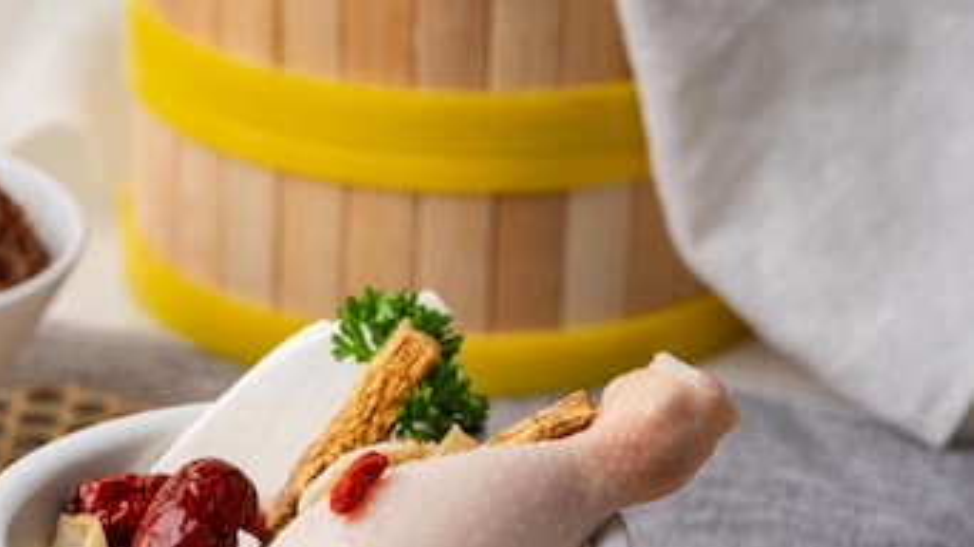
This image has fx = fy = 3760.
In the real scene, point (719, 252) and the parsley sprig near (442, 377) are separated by 30.0cm, point to point.
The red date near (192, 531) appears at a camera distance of 65.5cm.
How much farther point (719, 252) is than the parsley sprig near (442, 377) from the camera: 27.9cm.
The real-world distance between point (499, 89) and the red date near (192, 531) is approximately 31.2cm.
